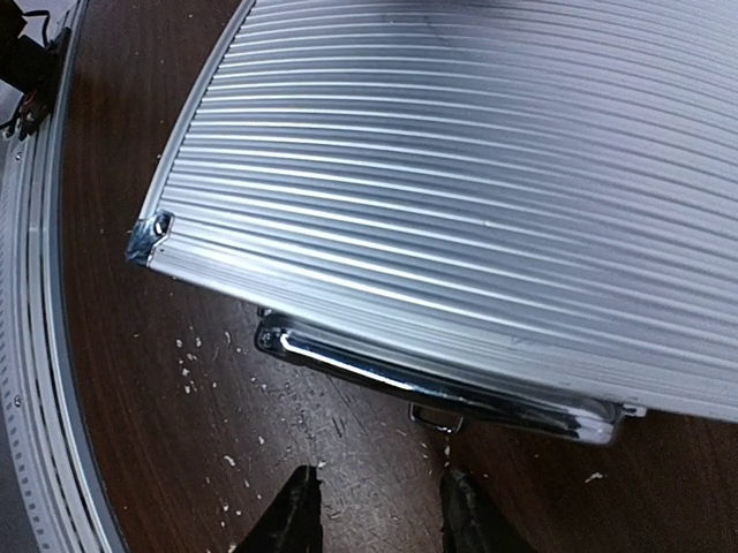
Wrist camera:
The camera is separated from the point at (162, 371) by 17.6 centimeters.
Between the point at (682, 463) and the point at (456, 370), the distance is 11.3 centimeters.
The point at (38, 326) lies at roughly 22.4 centimeters from the camera.
Measured point to point, the point at (38, 326) and the point at (466, 82) are 32.7 centimeters apart.
